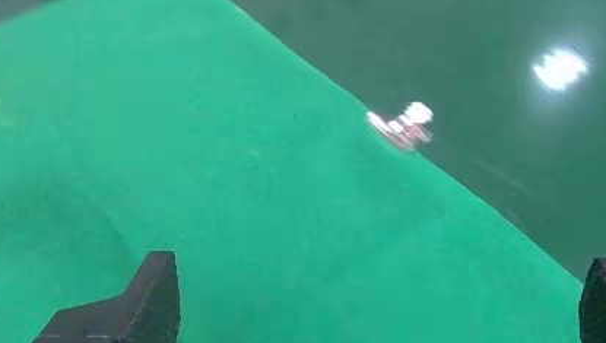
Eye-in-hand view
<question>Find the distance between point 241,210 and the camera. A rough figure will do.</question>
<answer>Approx. 29 inches</answer>
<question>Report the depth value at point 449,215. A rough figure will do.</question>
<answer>Approx. 26 inches</answer>
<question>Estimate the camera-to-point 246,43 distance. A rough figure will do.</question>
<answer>Approx. 37 inches</answer>
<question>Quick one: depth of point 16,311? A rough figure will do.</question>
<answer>Approx. 28 inches</answer>
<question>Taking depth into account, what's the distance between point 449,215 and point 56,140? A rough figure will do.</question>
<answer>Approx. 21 inches</answer>
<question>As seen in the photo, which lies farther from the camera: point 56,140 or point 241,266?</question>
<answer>Point 56,140</answer>
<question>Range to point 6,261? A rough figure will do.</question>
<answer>Approx. 30 inches</answer>
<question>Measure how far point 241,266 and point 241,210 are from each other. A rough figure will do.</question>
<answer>Approx. 3 inches</answer>
